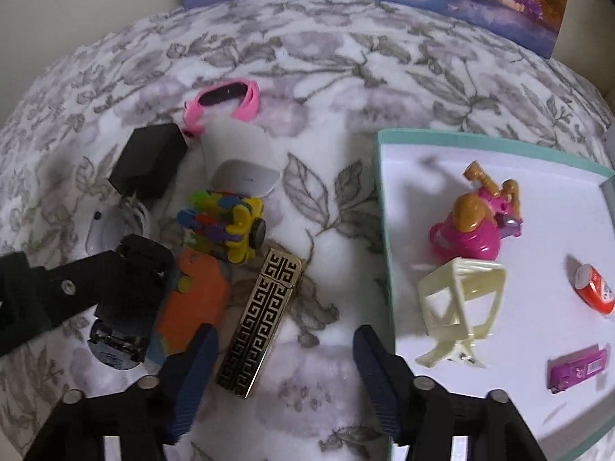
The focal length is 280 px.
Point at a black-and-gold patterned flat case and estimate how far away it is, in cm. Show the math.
Location: (265, 321)
Endpoints: (242, 315), (277, 330)
Size in the image = sqrt((277 - 242)^2 + (330 - 315)^2) = 38 px
Real size ≈ 2.0 cm
Distance from the camera = focal length * real size / size in the image = 280 * 2.0 / 38 = 14.7 cm
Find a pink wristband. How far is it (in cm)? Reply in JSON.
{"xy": [224, 105], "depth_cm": 20.2}
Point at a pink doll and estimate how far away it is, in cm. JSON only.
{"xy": [476, 226], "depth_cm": 10.8}
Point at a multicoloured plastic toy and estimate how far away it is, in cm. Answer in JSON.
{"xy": [224, 226], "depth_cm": 13.4}
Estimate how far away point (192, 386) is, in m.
0.084
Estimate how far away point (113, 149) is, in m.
0.211
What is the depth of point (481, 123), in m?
0.165
